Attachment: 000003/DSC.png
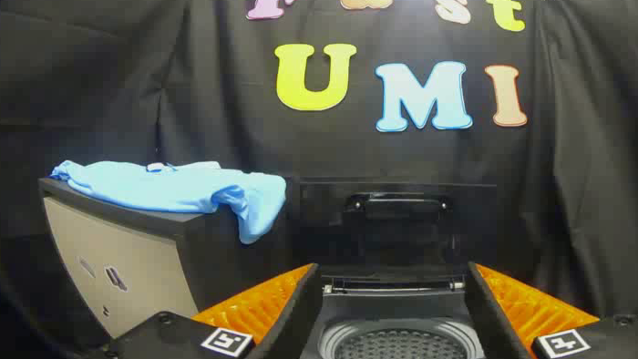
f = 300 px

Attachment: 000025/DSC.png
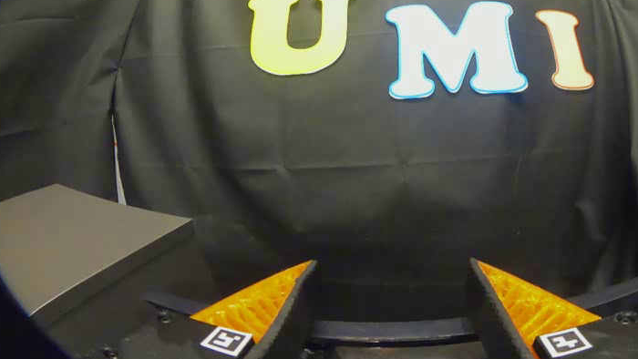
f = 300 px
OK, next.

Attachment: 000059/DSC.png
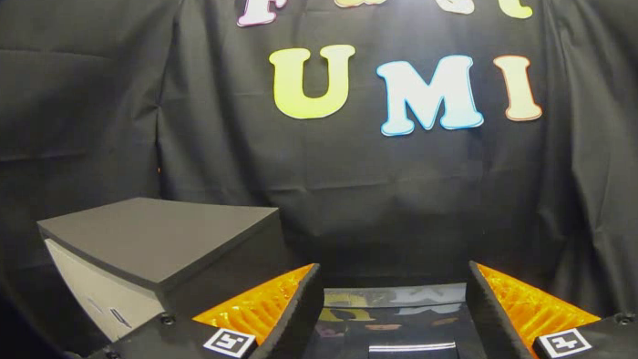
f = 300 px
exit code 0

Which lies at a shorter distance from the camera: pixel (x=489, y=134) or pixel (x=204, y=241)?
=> Pixel (x=204, y=241)
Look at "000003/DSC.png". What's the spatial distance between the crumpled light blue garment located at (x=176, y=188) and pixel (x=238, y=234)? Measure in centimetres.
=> 10.6 centimetres
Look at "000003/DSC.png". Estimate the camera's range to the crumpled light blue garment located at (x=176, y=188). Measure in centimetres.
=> 34.9 centimetres
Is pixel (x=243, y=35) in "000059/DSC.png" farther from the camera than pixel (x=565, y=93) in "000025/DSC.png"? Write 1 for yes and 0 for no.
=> 1
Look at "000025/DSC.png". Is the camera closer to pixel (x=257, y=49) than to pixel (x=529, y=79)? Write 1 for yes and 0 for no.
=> 0
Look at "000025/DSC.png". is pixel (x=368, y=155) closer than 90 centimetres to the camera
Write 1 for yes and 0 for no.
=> 1
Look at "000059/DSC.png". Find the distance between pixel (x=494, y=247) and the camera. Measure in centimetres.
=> 91.9 centimetres
